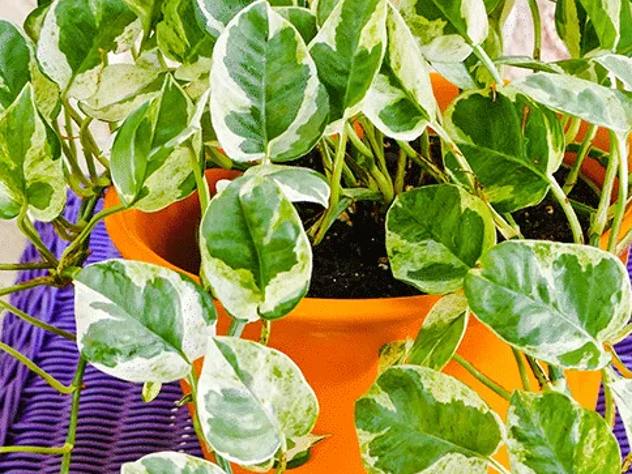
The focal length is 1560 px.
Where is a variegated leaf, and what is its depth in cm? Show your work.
Position in the image: (265, 89)
Endpoints: (252, 4), (276, 159)
Size in pixels = sqrt((276 - 252)^2 + (159 - 4)^2) = 157 px
True size: about 5.4 cm
Depth = focal length * true size / size in pixels = 1560 * 5.4 / 157 = 53.7 cm
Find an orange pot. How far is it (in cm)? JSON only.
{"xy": [337, 470], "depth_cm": 65.8}
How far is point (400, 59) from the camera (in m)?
0.54
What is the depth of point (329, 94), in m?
0.55
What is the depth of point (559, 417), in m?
0.54
